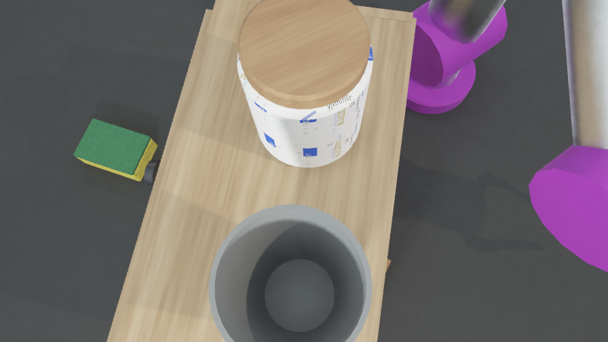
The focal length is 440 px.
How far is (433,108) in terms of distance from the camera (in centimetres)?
71.4

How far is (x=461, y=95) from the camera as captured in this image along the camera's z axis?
0.707 meters

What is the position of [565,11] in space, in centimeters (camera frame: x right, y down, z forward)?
(20.7, -12.7, 34.9)

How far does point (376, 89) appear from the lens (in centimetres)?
37.2

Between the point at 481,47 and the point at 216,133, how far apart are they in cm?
43.0

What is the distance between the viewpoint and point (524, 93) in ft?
2.437

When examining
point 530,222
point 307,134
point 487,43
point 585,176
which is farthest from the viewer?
point 530,222

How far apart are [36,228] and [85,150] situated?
5.71 inches

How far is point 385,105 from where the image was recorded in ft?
1.204

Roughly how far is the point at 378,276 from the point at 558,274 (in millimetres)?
462

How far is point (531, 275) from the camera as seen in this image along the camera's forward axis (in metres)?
0.650

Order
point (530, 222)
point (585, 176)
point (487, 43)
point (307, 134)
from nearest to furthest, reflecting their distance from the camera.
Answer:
point (307, 134) → point (585, 176) → point (487, 43) → point (530, 222)

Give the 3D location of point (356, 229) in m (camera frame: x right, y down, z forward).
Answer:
(0.040, 0.044, 0.335)

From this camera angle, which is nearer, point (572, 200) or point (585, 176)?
point (585, 176)

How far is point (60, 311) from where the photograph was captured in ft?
2.154

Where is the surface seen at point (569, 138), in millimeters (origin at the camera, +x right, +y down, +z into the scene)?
(431, -53, 715)

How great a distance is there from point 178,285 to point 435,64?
1.486 feet

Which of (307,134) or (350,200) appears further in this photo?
(350,200)

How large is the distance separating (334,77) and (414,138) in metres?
0.504

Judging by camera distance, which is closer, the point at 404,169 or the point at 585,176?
the point at 585,176

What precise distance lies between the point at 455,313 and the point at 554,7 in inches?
22.61

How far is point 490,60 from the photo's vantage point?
76.5cm

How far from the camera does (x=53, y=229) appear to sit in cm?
69.7
